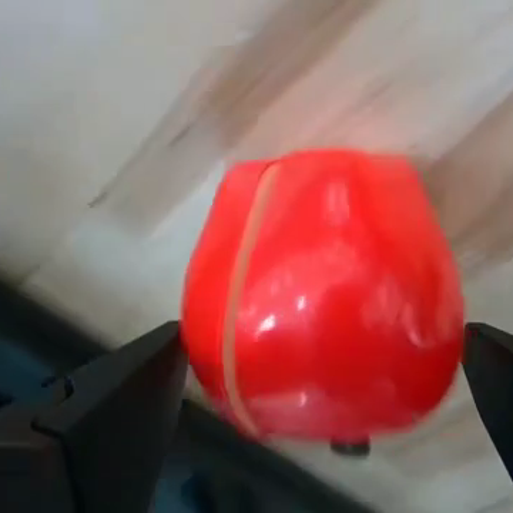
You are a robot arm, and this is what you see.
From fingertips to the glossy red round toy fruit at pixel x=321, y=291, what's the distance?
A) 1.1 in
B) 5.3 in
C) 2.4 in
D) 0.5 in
A
